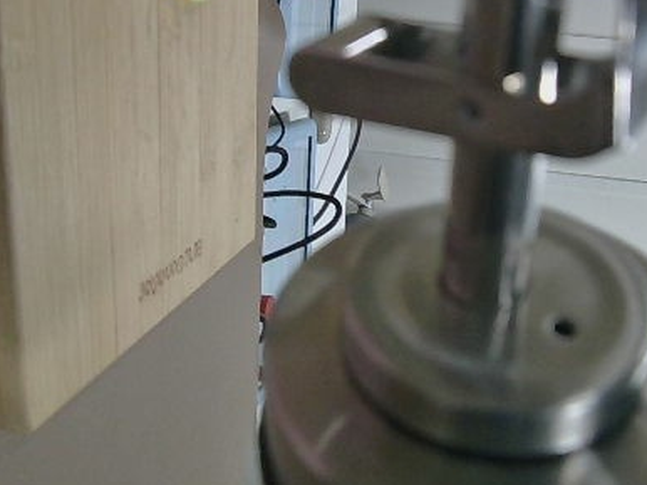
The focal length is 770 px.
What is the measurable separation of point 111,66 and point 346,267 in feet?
0.66

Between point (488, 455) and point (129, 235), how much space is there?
0.851 feet

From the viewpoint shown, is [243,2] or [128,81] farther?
[243,2]

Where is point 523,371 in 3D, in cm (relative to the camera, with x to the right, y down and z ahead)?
(3.4, 2.2, 13.2)

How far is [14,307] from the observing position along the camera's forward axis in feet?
0.95

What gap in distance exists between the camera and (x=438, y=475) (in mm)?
131

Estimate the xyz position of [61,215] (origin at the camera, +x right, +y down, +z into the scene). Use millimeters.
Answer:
(-101, -11, 306)

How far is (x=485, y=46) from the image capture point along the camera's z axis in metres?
0.12

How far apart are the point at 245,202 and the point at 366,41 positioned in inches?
14.00

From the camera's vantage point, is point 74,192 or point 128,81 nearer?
point 74,192

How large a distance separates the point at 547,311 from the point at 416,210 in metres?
0.04

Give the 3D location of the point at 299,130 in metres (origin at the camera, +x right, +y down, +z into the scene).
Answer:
(-0.028, -0.129, 0.888)

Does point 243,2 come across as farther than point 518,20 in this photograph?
Yes

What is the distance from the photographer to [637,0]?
0.394 feet

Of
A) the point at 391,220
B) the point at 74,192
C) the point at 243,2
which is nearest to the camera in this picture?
the point at 391,220

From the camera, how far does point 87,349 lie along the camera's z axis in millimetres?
340

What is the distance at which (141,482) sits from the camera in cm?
44.7

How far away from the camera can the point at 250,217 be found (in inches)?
19.95

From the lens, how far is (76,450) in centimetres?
37.5

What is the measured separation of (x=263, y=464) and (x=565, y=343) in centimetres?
6.2

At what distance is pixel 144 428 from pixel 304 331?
313 mm

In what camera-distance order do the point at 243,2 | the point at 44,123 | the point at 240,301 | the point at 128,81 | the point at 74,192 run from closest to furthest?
the point at 44,123 → the point at 74,192 → the point at 128,81 → the point at 243,2 → the point at 240,301

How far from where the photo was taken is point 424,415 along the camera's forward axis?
0.13 m
